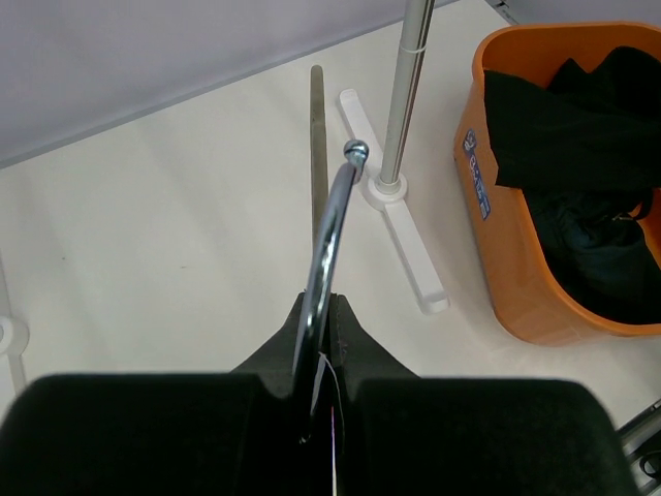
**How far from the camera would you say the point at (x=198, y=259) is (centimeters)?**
The estimated depth of the point at (x=198, y=259) from the camera is 53.3 centimeters.

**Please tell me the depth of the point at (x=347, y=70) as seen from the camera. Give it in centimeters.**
The point at (x=347, y=70) appears at a camera distance of 68.1 centimeters.

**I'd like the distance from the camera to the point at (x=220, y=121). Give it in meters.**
The point at (x=220, y=121) appears at a camera distance of 0.630 meters.

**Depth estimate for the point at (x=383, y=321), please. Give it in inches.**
The range from the camera to the point at (x=383, y=321) is 19.9 inches.

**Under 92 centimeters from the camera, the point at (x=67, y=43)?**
Yes

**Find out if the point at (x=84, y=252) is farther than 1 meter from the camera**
No

